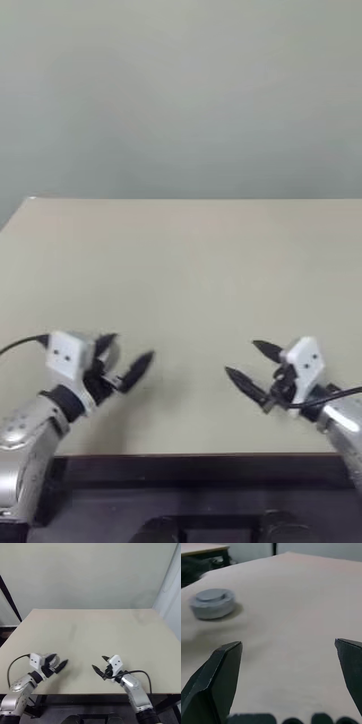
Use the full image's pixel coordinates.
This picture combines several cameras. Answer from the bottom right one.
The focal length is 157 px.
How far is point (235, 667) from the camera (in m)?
0.087
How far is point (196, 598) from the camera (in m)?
0.298
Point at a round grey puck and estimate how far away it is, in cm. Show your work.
Position in the image: (211, 603)
Opposite edges: (190, 607), (235, 600)
Apparent span = sqrt((235 - 190)^2 + (607 - 600)^2) = 46 px
Physical span ≈ 8.6 cm
Distance from the camera = focal length * physical span / apparent span = 157 * 8.6 / 46 = 29.4 cm
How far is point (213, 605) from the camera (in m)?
0.285
